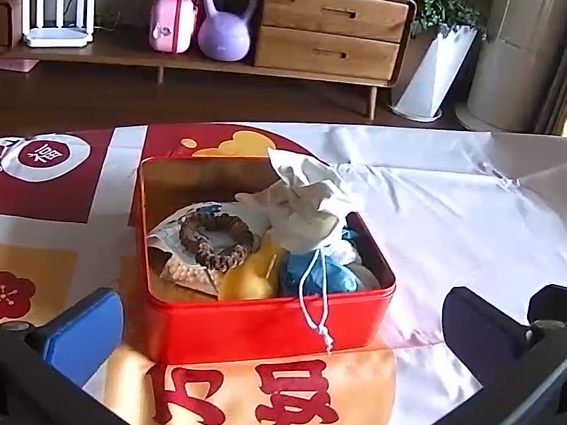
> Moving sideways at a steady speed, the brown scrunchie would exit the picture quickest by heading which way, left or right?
left
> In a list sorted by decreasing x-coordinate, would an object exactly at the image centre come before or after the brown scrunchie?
before
